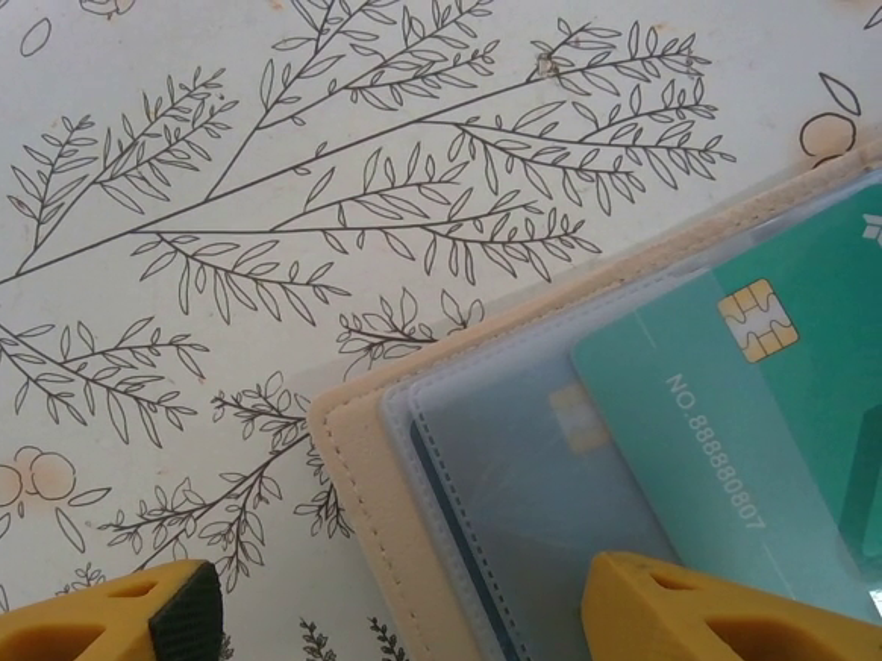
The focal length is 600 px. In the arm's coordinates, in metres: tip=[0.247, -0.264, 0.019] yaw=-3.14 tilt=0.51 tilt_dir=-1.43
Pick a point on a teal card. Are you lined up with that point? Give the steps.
Teal card: pixel (761, 410)
Going straight down, the gripper lands at: (408, 563)
Gap right in the image ≈ 0.056 m
Gap up in the image ≈ 0.027 m
Image right, in the arm's axes = (cos(yaw), sin(yaw)) = (cos(-3.14), sin(-3.14)) = (-1.000, -0.002)
Image up, in the arm's axes = (-sin(yaw), cos(yaw)) = (0.002, -1.000)
Move = gap right × image right + gap up × image up = 0.056 × (-1.000, -0.002) + 0.027 × (0.002, -1.000) = (-0.056, -0.027) m
Target = tip + move = (0.247, -0.264) + (-0.056, -0.027) = (0.191, -0.291) m
Length of the move = √((-0.056)² + (-0.027)²) = 0.062 m
Lined up (within 0.02 m)? 0.062 ≥ 0.02, so no
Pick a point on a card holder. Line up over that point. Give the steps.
Card holder: pixel (367, 470)
Going straight down, the gripper lands at: (408, 563)
Gap right in the image ≈ -0.008 m
Gap up in the image ≈ 0.017 m
Image right, in the arm's axes = (cos(yaw), sin(yaw)) = (cos(-3.14), sin(-3.14)) = (-1.000, -0.002)
Image up, in the arm's axes = (-sin(yaw), cos(yaw)) = (0.002, -1.000)
Move = gap right × image right + gap up × image up = -0.008 × (-1.000, -0.002) + 0.017 × (0.002, -1.000) = (0.008, -0.017) m
Target = tip + move = (0.247, -0.264) + (0.008, -0.017) = (0.255, -0.281) m
Length of the move = √(0.008² + (-0.017)²) = 0.019 m
Already lined up (within 0.02 m)? 0.019 < 0.02, so yes
